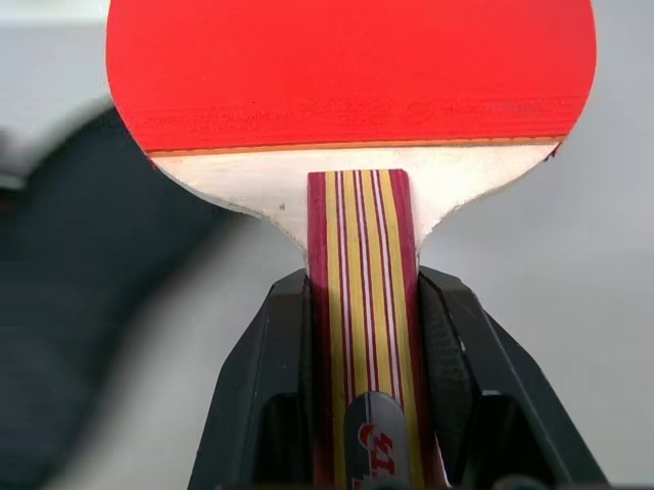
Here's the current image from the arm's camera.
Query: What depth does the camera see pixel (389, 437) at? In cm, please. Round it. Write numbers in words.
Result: Seven centimetres.
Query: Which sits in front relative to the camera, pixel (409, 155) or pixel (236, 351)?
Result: Pixel (236, 351).
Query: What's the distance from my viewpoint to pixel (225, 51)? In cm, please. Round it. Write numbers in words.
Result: Eleven centimetres.
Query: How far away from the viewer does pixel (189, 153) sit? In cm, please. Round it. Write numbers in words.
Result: Eleven centimetres.
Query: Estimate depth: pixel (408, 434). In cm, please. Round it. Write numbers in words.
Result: Seven centimetres.
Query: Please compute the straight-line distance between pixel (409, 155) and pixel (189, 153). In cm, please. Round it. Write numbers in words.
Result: Six centimetres.
